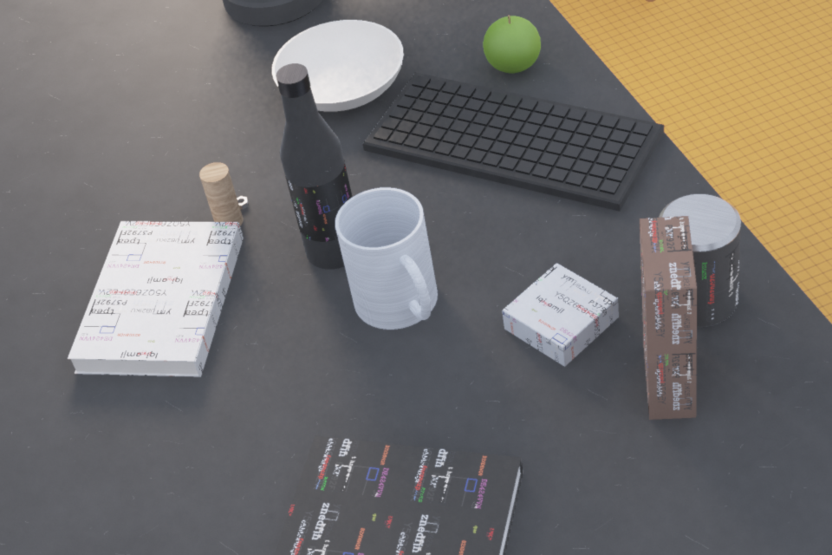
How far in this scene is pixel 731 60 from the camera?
2946mm

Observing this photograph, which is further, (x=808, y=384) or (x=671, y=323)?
(x=808, y=384)

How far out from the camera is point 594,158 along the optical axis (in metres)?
1.551

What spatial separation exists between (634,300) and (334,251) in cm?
30.5

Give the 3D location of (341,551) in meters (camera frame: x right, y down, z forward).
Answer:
(-0.062, 0.231, 1.245)

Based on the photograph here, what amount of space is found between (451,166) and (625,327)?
0.291 metres

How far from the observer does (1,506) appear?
4.449 feet

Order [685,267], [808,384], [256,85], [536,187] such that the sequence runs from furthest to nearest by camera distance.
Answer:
[256,85] > [536,187] > [808,384] > [685,267]

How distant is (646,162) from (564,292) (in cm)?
22.5

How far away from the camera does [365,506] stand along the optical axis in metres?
1.274

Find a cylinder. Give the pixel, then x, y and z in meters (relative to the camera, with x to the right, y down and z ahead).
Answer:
[220,193], at (-0.203, -0.087, 1.534)

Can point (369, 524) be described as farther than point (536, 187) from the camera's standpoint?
No

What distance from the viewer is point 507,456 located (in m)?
1.291

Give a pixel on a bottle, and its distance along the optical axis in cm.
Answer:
[312,168], 141.4 cm

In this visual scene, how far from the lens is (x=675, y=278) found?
1.209m

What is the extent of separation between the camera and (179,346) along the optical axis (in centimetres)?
143.4

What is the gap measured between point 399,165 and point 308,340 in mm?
260

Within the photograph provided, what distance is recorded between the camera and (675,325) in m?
1.234

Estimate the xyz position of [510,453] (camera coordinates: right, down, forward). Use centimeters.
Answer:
(8.5, 15.7, 132.1)
